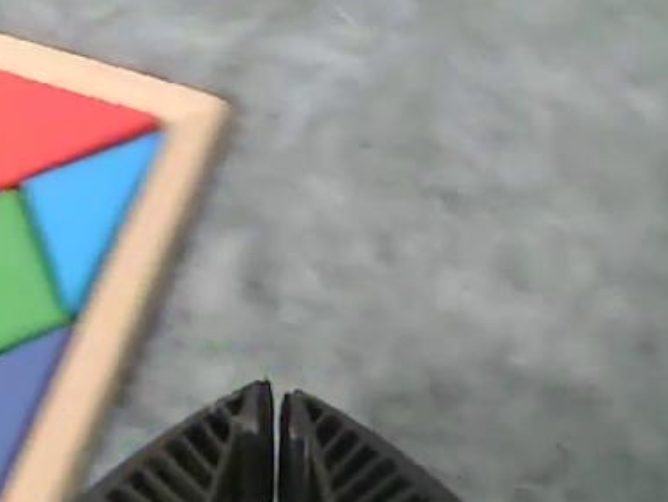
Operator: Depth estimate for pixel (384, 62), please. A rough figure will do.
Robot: ~0.20 meters
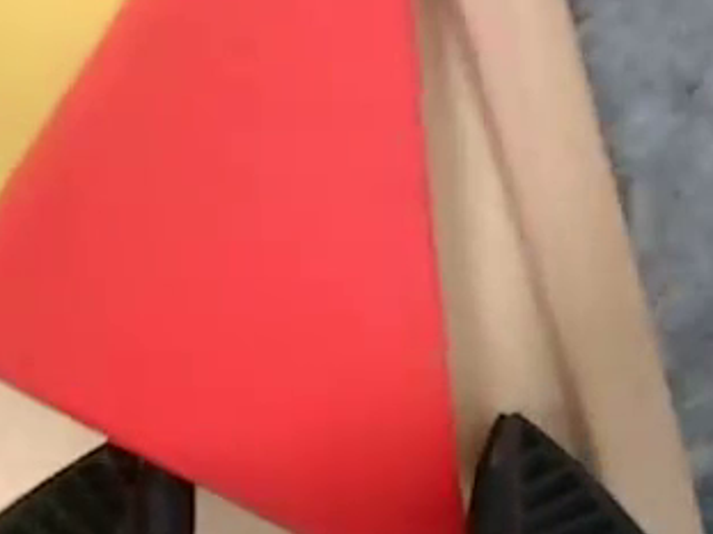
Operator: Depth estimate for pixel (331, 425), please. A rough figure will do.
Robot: ~0.11 meters
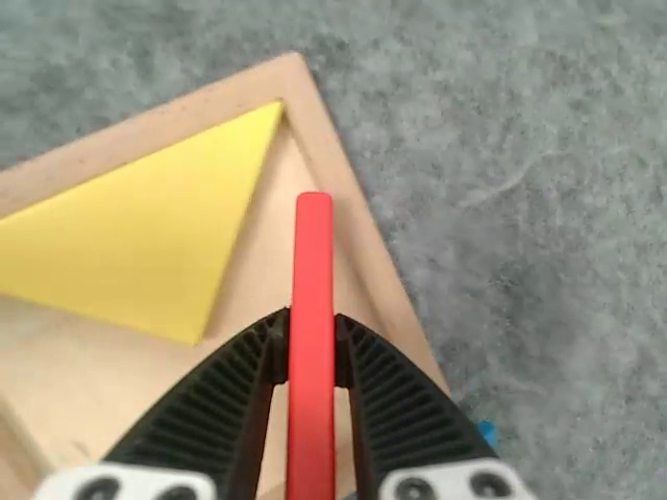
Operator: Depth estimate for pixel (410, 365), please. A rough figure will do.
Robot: ~0.10 meters
